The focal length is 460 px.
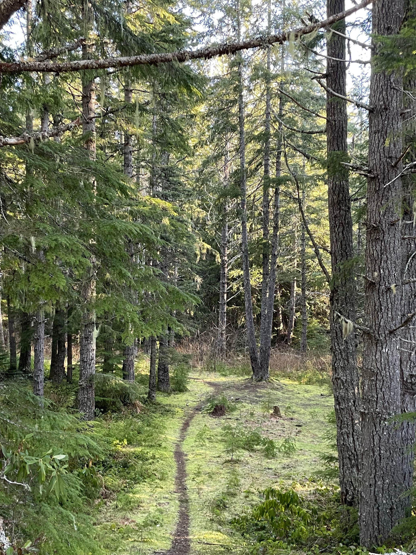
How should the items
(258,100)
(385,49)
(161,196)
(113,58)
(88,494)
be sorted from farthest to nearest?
(258,100), (161,196), (88,494), (385,49), (113,58)

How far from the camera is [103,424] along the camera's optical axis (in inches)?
435

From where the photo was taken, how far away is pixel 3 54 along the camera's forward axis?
5687 mm

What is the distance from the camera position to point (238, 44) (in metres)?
2.98

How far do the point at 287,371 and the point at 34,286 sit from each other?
19.3 meters

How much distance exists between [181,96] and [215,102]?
487 inches

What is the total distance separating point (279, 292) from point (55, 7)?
2679cm

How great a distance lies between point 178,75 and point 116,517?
20.5ft

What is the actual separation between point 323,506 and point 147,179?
11.6 meters

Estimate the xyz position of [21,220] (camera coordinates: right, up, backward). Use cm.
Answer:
(-196, 58, -488)

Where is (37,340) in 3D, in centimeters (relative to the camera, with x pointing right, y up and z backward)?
(-395, -146, -1058)

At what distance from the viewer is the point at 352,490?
6.92 m

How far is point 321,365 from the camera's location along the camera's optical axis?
2258cm

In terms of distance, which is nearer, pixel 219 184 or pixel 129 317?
pixel 129 317

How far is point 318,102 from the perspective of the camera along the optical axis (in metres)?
18.7

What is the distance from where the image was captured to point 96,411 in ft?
40.1

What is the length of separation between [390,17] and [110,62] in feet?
14.1

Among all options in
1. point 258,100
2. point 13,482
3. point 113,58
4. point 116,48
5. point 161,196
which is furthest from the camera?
point 258,100

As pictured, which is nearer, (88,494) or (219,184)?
(88,494)

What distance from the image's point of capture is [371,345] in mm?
5601

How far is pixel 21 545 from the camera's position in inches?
121

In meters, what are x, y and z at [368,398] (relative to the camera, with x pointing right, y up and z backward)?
(1.99, -1.50, -5.62)

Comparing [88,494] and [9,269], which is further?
[88,494]
